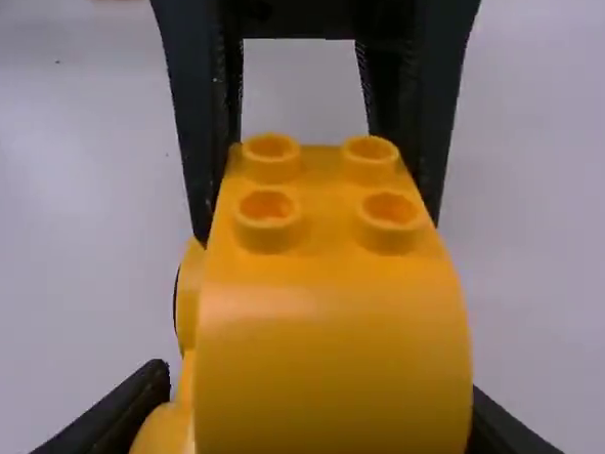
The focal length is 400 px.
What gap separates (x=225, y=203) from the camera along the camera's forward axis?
62 mm

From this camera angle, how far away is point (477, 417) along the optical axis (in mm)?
65

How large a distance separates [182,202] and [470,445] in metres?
0.132

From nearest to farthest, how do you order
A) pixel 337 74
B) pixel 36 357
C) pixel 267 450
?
1. pixel 267 450
2. pixel 36 357
3. pixel 337 74

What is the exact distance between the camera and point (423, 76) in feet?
0.234

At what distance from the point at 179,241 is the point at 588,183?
0.166 m

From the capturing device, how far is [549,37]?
0.277 metres

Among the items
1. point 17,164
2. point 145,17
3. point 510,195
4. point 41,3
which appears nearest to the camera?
point 510,195

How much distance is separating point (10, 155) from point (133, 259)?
104 mm

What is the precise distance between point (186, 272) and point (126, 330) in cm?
5.5

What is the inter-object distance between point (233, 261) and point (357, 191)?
0.082 feet

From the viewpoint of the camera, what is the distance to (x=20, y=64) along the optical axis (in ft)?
0.870

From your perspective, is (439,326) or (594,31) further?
(594,31)

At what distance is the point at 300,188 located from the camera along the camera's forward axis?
66 millimetres

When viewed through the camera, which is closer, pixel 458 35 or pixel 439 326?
pixel 439 326

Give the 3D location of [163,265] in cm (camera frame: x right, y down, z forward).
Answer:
(-4.9, 1.4, 13.9)

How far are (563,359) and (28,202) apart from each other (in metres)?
0.201

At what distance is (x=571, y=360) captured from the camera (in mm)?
112

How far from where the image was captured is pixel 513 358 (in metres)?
0.113

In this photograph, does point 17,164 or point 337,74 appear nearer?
point 17,164

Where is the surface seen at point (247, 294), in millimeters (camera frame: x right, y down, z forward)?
(-7, 8, 49)

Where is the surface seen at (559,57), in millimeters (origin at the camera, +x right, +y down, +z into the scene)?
(161, -106, 254)

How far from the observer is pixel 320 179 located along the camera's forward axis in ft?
0.222
